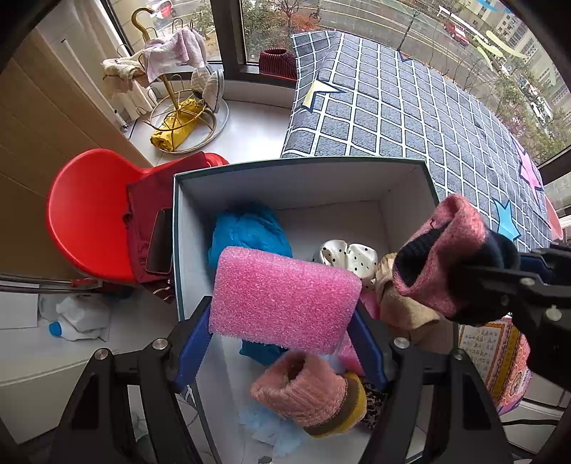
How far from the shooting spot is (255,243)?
0.177 meters

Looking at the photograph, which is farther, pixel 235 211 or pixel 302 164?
pixel 235 211

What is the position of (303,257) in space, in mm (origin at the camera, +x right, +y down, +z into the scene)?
(25, 14, 228)

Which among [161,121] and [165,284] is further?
[161,121]

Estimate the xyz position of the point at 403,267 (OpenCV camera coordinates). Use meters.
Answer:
(0.066, 0.013, 0.104)

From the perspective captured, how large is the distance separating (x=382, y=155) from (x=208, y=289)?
27.1 cm

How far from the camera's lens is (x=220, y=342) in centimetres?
19.8

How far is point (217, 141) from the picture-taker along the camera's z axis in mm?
877

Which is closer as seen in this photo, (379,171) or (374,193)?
(379,171)

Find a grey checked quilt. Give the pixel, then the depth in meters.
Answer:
(410,114), 0.276 meters

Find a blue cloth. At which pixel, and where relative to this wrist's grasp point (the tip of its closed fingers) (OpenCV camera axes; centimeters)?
(249, 228), offset (-2.5, -4.7, 5.0)

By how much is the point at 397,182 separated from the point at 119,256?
1.798 feet

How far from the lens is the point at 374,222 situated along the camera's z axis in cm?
23.8

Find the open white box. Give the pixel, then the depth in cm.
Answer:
(296, 178), 16.8 cm

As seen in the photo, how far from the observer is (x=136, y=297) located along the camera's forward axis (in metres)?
0.735

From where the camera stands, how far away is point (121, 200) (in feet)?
1.465

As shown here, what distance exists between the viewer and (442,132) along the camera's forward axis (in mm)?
277

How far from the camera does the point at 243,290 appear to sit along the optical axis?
0.095 meters

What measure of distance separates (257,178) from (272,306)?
101 mm

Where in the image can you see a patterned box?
[500,361]

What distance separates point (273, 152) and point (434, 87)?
2.241 feet

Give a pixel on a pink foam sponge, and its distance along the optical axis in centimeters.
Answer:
(281, 296), 9.6 centimeters

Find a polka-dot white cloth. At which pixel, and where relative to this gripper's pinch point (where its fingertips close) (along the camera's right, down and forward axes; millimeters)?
[350,257], offset (57, -24, 40)
